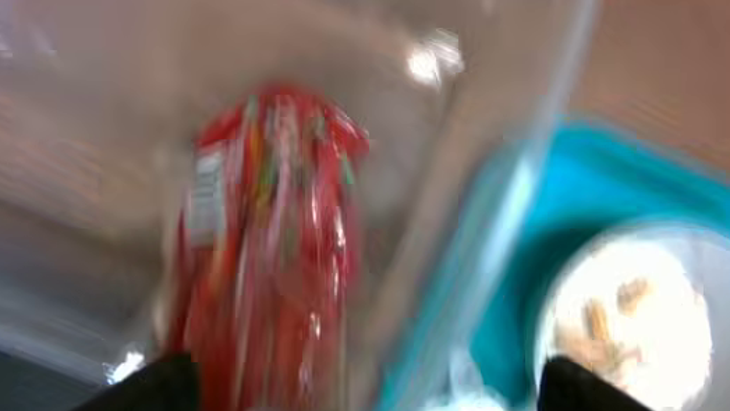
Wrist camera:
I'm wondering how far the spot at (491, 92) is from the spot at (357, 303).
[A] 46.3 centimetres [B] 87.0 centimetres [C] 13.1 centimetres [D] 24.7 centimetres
[C] 13.1 centimetres
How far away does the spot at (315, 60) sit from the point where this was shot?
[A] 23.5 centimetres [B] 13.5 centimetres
[A] 23.5 centimetres
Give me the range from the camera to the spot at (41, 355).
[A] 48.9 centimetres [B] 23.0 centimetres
[B] 23.0 centimetres
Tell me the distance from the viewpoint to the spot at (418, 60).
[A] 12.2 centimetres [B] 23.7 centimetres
[B] 23.7 centimetres
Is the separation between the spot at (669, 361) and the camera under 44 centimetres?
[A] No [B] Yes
[B] Yes
